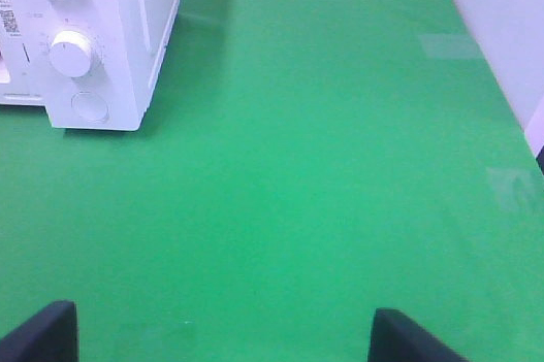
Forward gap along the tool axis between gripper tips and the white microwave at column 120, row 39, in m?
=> 0.367
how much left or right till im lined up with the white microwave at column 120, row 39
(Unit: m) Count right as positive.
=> -0.085
